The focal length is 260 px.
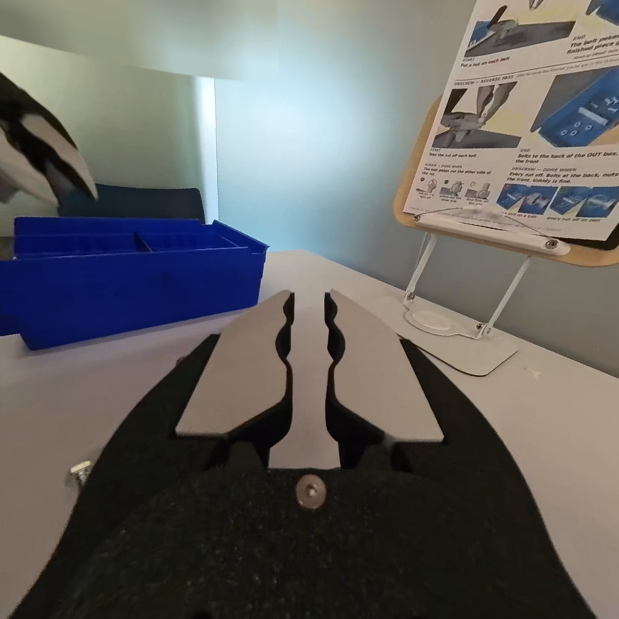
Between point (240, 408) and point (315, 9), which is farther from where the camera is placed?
point (315, 9)

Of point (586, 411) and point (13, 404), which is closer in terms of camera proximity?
point (13, 404)

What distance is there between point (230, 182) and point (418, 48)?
0.849 metres

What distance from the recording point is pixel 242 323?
97 millimetres

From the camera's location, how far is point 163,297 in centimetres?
32.3

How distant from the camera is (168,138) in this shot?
110.3cm

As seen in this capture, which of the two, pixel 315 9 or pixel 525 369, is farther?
pixel 315 9

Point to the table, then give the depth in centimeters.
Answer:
[83, 385], 23.9 centimeters

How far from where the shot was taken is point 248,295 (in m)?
0.402

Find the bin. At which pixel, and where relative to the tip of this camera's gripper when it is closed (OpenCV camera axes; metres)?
(134, 284), offset (-0.198, -0.017, 0.151)

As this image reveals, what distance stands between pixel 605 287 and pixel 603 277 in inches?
0.57

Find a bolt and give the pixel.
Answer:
[78, 475]

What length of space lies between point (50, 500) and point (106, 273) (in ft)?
0.652

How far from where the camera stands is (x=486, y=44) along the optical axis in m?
0.377

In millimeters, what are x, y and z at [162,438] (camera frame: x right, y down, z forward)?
(-34, 30, 61)

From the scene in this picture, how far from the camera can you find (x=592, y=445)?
24.9 cm

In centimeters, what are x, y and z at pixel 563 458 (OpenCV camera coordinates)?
(22.5, 13.3, 23.0)

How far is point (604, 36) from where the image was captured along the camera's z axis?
0.297m

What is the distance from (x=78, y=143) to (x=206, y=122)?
485 millimetres

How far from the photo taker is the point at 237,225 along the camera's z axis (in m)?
1.158

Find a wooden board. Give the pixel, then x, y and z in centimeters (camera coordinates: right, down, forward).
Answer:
(418,150), at (19.0, -27.9, 45.4)
